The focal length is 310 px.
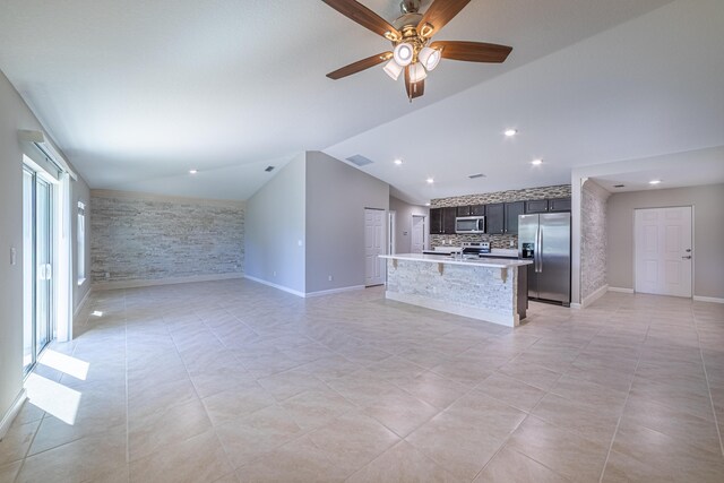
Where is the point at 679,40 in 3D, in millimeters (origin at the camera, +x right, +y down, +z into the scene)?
(2564, -1627, 2475)

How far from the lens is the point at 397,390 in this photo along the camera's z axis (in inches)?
98.7

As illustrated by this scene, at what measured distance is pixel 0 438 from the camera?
6.31ft

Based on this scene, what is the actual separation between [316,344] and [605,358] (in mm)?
3107

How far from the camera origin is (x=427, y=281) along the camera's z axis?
17.8 feet

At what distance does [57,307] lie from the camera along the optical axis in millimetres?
3703

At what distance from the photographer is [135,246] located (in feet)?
25.0

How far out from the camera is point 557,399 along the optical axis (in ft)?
7.80

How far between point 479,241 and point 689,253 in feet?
12.9

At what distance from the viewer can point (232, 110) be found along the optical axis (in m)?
3.15

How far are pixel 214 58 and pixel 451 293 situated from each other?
173 inches

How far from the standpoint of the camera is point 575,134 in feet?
13.8

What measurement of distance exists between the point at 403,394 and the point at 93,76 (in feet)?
10.8

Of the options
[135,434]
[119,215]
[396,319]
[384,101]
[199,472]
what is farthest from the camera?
[119,215]

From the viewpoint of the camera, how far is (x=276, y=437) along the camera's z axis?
76.3 inches

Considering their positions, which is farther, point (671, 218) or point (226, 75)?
point (671, 218)

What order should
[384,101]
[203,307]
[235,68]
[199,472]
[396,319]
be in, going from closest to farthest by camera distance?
[199,472], [235,68], [384,101], [396,319], [203,307]

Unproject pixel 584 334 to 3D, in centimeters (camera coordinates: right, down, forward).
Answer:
(287, 120, 396)

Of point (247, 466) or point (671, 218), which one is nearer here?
point (247, 466)

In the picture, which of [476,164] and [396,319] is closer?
[396,319]

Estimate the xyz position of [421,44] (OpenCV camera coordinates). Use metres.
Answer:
(0.38, -1.25, 1.95)

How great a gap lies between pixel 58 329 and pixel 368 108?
4602 millimetres

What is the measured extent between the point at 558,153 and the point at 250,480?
5563mm
